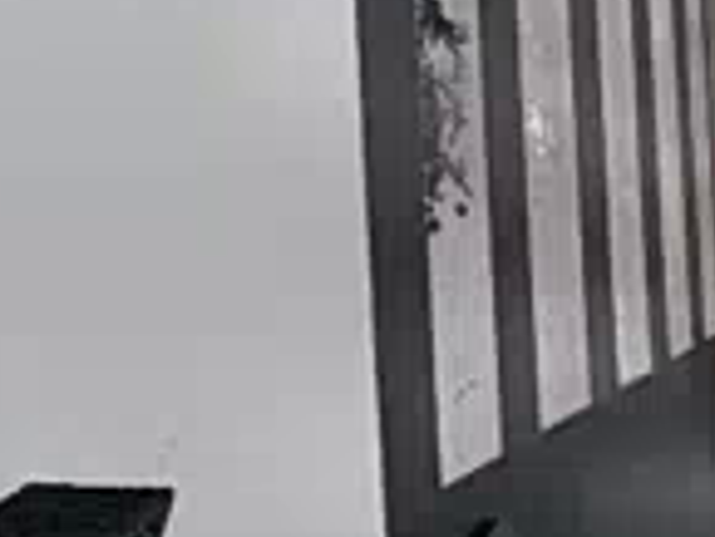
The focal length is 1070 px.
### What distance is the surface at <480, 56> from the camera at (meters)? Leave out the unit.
2.95

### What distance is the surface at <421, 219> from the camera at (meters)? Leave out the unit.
2.59

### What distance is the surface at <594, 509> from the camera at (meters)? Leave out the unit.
3.73

